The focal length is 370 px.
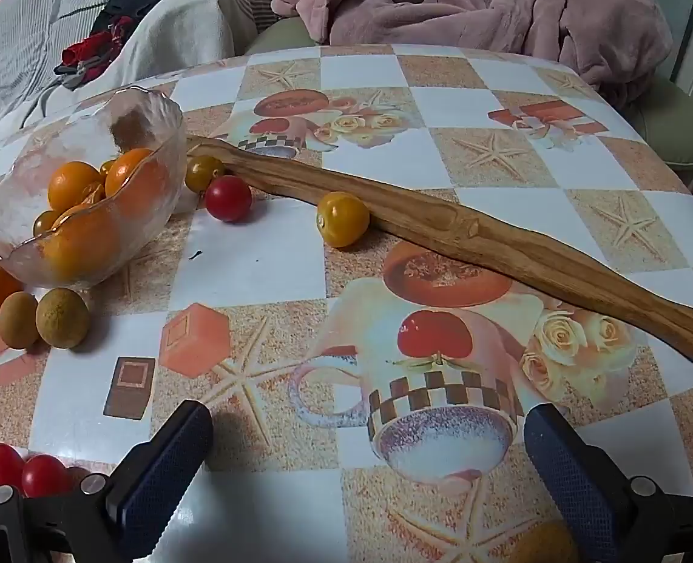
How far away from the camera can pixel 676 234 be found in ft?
0.520

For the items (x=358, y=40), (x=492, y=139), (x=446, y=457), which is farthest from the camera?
(x=358, y=40)

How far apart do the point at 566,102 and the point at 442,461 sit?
300mm

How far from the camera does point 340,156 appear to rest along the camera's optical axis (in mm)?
203

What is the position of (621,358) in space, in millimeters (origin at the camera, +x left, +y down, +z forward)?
(-110, 30, 118)

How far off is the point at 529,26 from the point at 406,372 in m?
0.515

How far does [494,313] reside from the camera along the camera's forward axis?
0.443ft

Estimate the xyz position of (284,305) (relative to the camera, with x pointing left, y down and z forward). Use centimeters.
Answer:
(2.4, 0.9, 14.1)

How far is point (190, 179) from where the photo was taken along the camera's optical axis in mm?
176

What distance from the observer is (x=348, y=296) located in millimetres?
143

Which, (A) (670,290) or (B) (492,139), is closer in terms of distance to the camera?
(A) (670,290)

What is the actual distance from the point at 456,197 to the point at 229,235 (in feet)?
0.366

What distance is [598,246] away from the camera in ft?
0.511

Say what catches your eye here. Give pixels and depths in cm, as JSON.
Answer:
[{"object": "bench", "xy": [254, 272], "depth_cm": 15.3}]

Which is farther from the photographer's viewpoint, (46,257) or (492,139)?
(492,139)

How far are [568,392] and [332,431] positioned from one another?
8.4 cm

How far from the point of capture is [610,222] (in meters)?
0.166

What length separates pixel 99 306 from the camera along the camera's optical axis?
14.6cm
